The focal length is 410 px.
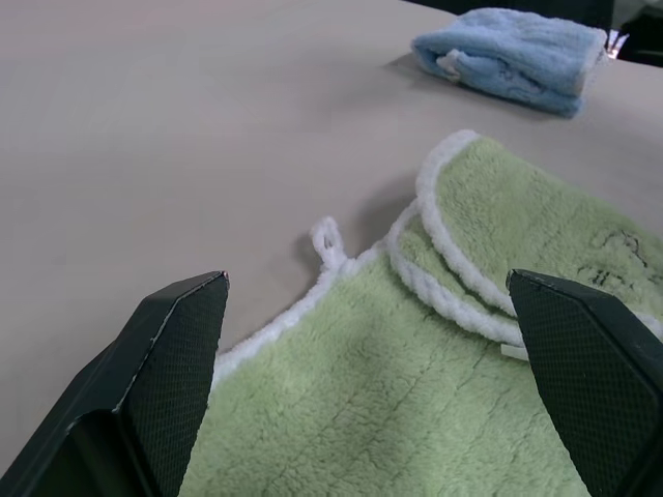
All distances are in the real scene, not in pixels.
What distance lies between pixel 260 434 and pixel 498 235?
122 millimetres

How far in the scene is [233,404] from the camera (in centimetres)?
13.0

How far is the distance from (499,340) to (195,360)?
0.107 m

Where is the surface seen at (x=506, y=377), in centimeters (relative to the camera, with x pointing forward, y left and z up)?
(14.2, -6.1, -4.4)

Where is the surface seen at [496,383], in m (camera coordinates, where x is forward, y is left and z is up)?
(0.140, -0.057, -0.045)

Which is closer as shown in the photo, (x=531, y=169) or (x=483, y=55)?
(x=531, y=169)

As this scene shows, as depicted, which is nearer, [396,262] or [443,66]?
[396,262]

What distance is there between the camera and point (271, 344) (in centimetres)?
14.7

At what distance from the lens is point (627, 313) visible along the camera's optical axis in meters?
0.070

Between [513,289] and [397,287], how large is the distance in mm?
70

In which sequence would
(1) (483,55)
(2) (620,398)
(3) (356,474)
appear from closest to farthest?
(2) (620,398) < (3) (356,474) < (1) (483,55)

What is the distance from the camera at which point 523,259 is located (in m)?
0.170

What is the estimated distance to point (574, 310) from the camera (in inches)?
2.95

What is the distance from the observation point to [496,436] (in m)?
0.128

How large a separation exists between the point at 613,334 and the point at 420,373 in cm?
8.2

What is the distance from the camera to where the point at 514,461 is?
0.123 metres

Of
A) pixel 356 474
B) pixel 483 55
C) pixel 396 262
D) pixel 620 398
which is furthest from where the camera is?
pixel 483 55

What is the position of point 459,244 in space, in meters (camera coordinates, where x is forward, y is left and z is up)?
(0.164, -0.051, 0.003)

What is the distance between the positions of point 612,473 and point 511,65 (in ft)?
1.193

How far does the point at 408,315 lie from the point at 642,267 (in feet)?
0.351

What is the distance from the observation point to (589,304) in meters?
0.073

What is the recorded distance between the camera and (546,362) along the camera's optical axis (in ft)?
0.278

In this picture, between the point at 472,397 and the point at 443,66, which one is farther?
the point at 443,66
